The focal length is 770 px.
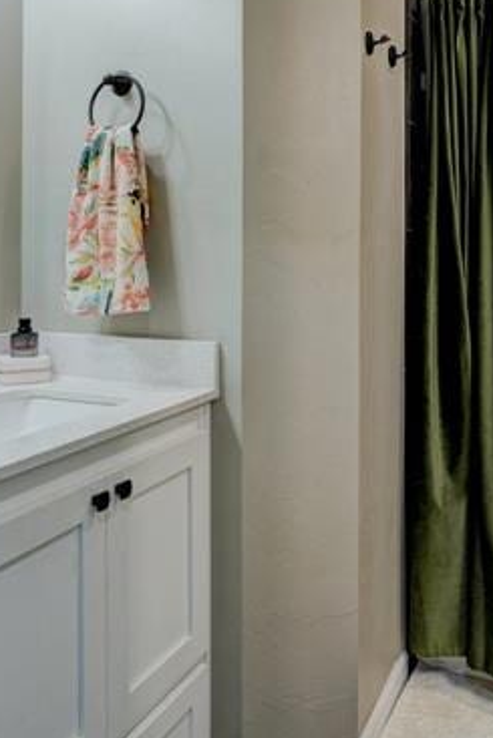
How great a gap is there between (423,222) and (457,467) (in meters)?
0.71

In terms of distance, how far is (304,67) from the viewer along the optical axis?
1674 millimetres

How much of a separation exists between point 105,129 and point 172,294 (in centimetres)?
41

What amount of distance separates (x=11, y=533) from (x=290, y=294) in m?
0.80

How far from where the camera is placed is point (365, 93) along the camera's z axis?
69.1 inches

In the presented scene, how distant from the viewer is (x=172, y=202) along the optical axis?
1759mm

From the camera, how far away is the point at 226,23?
5.34 feet

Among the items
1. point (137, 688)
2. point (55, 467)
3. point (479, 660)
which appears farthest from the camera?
point (479, 660)

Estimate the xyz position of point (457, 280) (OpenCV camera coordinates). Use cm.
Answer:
(61, -26, 216)

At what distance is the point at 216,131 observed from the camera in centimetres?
168

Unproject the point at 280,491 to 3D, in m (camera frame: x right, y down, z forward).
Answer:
(0.08, 0.27, 1.81)

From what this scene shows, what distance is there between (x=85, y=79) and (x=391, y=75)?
0.79 m

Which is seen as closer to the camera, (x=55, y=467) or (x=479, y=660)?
(x=55, y=467)

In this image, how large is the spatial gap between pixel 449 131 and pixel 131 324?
106cm

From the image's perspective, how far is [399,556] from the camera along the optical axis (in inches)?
88.9

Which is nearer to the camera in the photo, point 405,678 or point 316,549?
point 316,549

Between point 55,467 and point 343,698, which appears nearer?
point 55,467

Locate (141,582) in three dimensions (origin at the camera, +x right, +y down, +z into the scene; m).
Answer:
(-0.20, 0.40, 1.56)

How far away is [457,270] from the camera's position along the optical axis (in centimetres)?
215

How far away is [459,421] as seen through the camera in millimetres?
2220

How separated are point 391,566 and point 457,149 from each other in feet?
3.88

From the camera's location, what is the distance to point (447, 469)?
222 cm

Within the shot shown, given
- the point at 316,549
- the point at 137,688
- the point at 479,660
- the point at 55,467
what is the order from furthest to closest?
1. the point at 479,660
2. the point at 316,549
3. the point at 137,688
4. the point at 55,467
